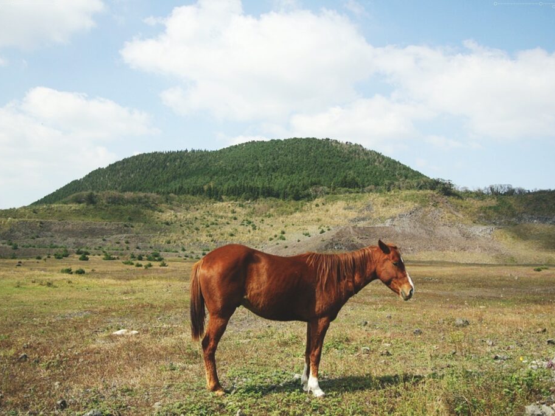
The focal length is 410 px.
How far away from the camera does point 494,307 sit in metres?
20.6

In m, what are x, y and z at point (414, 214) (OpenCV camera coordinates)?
(26.04, 1.36, 78.41)

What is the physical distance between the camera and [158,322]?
55.4 ft

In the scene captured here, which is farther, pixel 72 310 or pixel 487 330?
pixel 72 310

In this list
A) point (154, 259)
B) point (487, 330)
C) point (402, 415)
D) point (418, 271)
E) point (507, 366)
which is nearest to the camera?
point (402, 415)

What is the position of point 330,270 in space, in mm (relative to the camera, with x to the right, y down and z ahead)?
(1058, 1270, 8306)

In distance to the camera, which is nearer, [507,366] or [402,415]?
[402,415]

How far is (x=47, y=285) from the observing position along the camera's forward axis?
95.1 ft

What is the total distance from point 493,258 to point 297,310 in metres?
65.1

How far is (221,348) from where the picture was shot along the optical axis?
12.0 metres

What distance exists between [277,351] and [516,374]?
5859 mm

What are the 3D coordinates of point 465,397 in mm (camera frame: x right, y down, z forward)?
(3096, 3119, 6793)

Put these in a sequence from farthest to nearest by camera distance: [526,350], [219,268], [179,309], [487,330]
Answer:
[179,309] → [487,330] → [526,350] → [219,268]

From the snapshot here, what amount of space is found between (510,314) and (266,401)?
14169 millimetres

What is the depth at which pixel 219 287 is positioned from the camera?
7.67 meters

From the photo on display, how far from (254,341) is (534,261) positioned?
62705 mm

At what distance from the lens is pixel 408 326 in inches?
608

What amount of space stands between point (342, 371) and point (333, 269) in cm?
265

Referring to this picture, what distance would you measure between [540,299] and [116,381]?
2413 cm

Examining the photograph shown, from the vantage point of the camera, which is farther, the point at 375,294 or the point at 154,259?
the point at 154,259

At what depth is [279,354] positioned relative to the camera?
1115 centimetres

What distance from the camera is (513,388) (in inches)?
282

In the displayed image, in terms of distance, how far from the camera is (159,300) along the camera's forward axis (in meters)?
23.3
